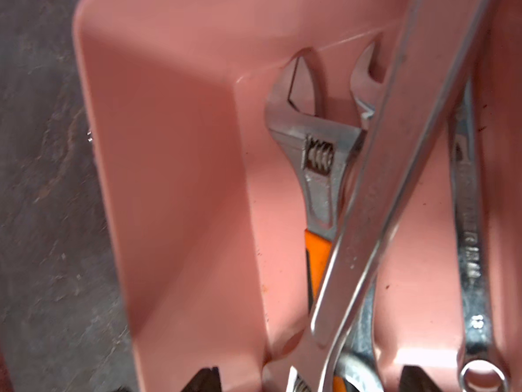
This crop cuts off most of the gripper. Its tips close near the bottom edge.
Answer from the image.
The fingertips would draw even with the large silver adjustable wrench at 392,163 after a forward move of 0.035 m.
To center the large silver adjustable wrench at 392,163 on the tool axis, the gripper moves 0.028 m to the right and 0.058 m up.
